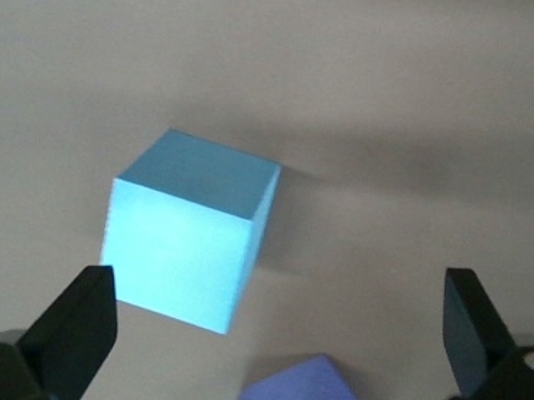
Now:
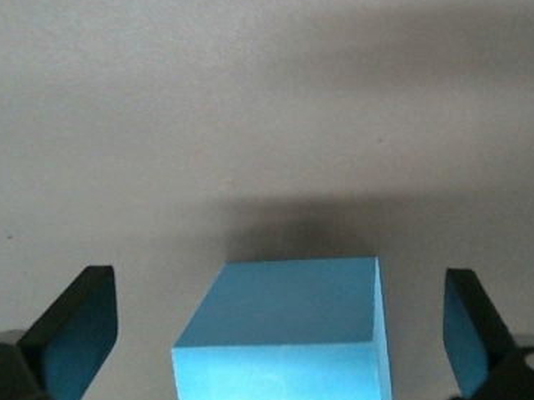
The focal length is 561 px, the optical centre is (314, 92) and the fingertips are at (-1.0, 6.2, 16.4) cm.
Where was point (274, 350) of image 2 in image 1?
[185, 203]
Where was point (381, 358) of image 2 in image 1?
[254, 233]
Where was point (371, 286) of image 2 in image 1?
[266, 183]
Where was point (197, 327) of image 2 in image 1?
[137, 168]
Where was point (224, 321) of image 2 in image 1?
[156, 170]
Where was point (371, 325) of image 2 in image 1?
[255, 209]
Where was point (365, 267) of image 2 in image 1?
[267, 169]
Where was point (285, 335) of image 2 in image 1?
[194, 195]
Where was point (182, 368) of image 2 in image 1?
[117, 195]
